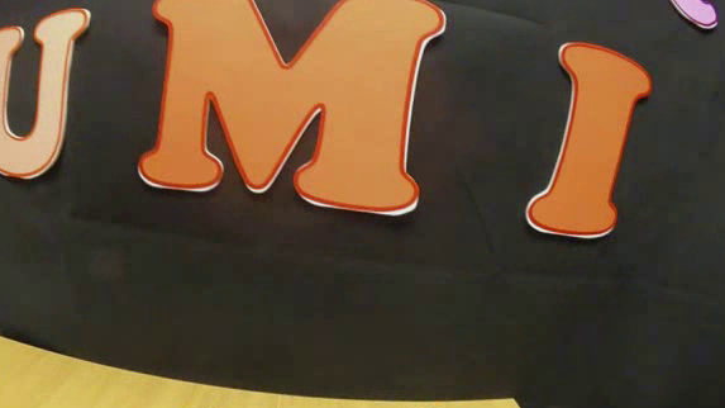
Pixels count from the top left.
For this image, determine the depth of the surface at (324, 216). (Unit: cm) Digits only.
47.9
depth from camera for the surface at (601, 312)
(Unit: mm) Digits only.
535
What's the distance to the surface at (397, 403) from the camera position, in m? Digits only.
0.575
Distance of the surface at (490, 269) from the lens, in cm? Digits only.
51.0
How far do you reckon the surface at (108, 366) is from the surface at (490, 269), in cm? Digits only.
63.0
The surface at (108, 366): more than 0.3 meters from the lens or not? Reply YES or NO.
YES
